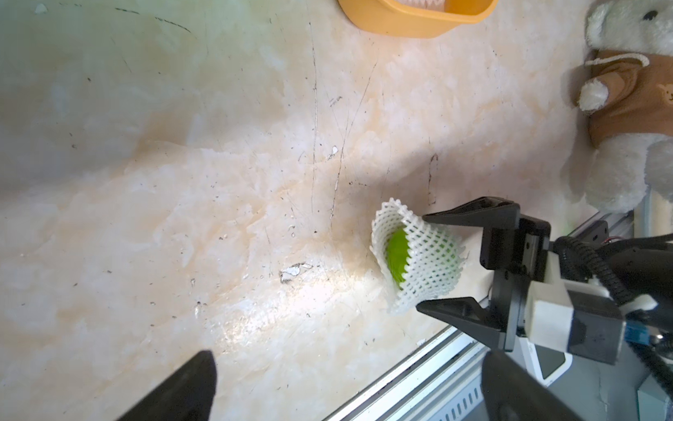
Input: How much depth separates the spot at pixel (90, 161) from the spot at pixel (356, 303)? Tell me briefly.
Output: 9.3 centimeters, approximately.
Input: Work out which of the spot at pixel (373, 146) and the custard apple seen at (397, 256) is closer to the camera. Tell me briefly.
Output: It's the custard apple seen at (397, 256).
Input: Is the spot at pixel (554, 295) less than 9 centimeters away from where the picture was taken? Yes or no?
Output: no
Input: camera to the spot at pixel (242, 204) distance pls
Tell me briefly.
Output: Somewhere near 24.8 centimeters.
Input: What is the distance between the camera and the spot at pixel (256, 223)? Tell me briefly.
Output: Looks like 25.4 centimeters.
Input: How far does the camera sit from the spot at pixel (607, 15)? Tell me briefly.
Output: Close to 40.7 centimeters.
Input: Please give distance of the spot at pixel (90, 161) from the spot at pixel (554, 295). Tell me briefly.
Output: Looks like 33.3 centimeters.
